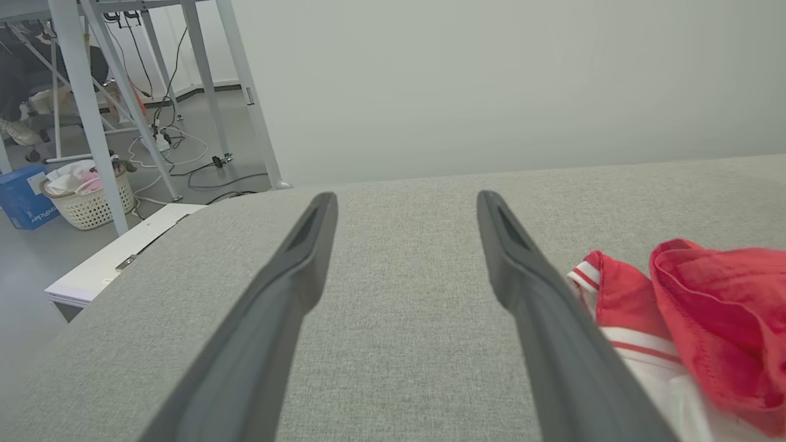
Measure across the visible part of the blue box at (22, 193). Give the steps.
Real size ~ 21.4 cm
Edge pixels: (14, 171), (36, 226)
Size in the image = sqrt((36 - 14)**2 + (226 - 171)**2) = 59 px
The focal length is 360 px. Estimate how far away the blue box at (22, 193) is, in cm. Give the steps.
Distance from the camera = focal length * real size / size in the image = 360 * 21.4 / 59 = 130.6 cm
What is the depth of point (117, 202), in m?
1.004
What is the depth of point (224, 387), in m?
0.056
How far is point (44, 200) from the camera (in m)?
1.269
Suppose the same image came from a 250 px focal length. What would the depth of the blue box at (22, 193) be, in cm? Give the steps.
Distance from the camera = focal length * real size / size in the image = 250 * 21.4 / 59 = 90.7 cm
